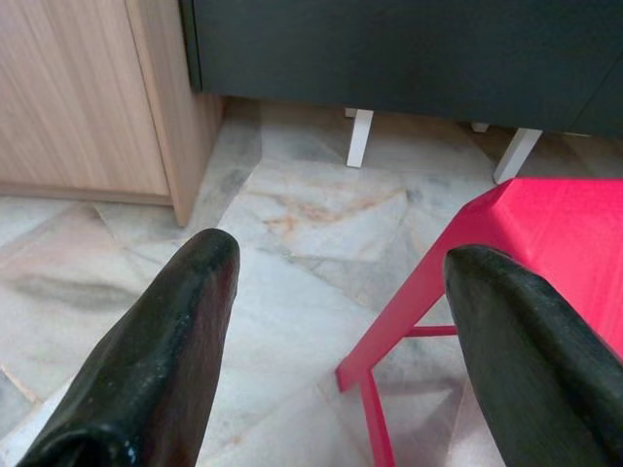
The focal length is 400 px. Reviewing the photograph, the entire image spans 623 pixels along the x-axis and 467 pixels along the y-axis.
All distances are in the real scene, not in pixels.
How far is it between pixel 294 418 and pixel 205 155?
600mm

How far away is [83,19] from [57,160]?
27.5cm

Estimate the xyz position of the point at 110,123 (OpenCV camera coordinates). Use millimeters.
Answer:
(-328, -179, 635)

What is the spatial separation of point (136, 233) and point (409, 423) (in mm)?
614

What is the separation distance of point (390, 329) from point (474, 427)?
301 mm

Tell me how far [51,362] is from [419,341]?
604 mm

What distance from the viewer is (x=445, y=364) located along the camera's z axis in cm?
68.2

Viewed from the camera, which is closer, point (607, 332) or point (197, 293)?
point (197, 293)

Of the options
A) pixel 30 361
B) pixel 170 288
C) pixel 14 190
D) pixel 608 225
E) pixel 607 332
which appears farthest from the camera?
pixel 14 190

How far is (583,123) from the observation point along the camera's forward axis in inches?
31.71

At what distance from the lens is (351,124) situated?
1.141 metres

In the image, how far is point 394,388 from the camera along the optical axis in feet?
2.114

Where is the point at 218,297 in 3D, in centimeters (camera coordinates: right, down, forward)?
(-2.0, 1.4, 8.5)

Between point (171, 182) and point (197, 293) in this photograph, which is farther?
point (171, 182)

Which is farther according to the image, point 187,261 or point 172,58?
point 172,58

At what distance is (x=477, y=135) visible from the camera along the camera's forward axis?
1168mm

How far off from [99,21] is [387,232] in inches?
24.85

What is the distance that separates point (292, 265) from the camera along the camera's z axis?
785 mm

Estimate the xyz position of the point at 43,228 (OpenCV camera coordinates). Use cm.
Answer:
(-53.8, -1.1, 78.2)

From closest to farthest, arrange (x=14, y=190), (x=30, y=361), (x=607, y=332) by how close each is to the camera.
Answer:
1. (x=607, y=332)
2. (x=30, y=361)
3. (x=14, y=190)

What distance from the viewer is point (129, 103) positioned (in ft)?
1.993

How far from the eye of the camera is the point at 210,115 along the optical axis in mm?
926

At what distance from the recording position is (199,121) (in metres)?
0.830
